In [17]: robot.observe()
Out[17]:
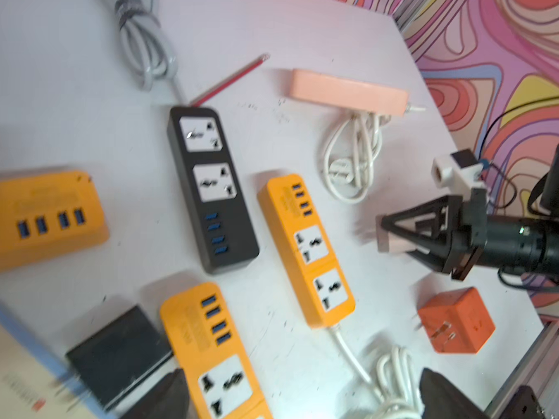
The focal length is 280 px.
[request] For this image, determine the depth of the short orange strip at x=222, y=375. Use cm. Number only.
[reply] 22.0
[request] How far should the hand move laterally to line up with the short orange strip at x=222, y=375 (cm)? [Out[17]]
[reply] 6.3 left
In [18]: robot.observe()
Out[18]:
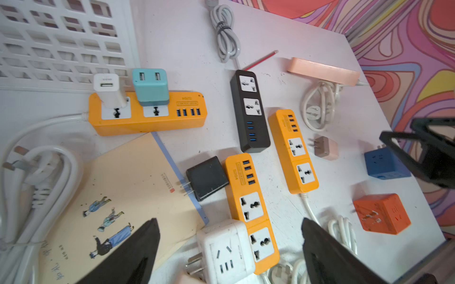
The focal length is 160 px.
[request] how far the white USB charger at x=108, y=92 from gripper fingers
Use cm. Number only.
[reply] 20.5
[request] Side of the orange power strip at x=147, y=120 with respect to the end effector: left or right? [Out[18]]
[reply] left
